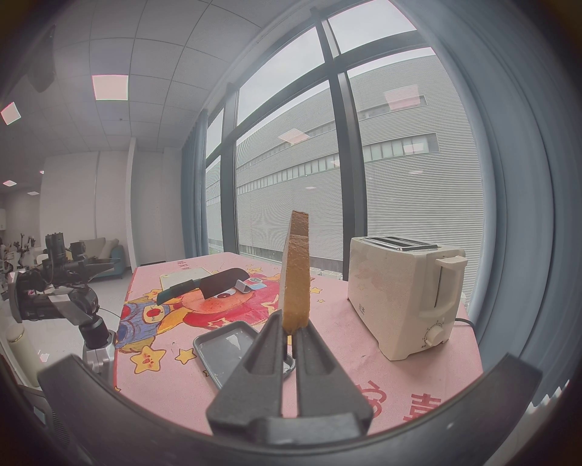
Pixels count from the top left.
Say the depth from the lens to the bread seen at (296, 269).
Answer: approx. 8.0 cm
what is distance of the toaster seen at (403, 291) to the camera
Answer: approx. 17.1 cm
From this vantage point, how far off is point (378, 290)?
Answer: approx. 22.9 cm
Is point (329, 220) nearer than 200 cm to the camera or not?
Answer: yes
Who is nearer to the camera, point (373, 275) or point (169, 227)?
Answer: point (373, 275)
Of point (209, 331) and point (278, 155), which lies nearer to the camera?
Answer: point (209, 331)
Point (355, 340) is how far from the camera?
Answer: approx. 23.0 cm
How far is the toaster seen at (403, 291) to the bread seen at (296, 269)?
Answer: approx. 17.9 cm
